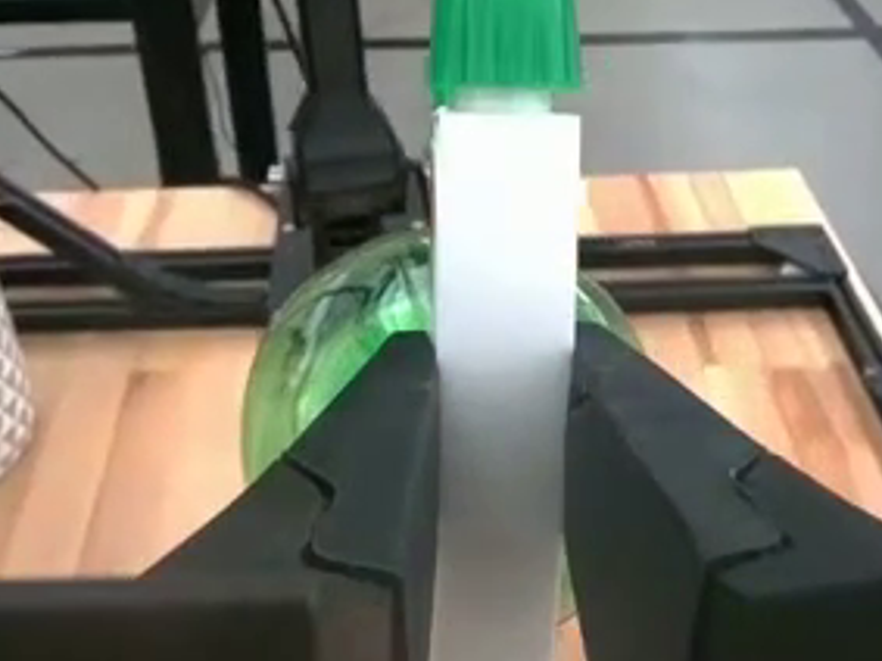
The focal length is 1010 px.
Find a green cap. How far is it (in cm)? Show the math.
Location: (506, 4)
Opposite edges: (435, 29), (575, 16)
Size in pixels = √((575 − 435)² + (29 − 16)²) = 141 px
True size ≈ 1.3 cm
Depth = focal length × true size / size in pixels = 1010 × 1.3 / 141 = 9.3 cm
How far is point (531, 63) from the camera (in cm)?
9.5
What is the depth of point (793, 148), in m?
2.494
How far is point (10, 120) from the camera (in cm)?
270.0
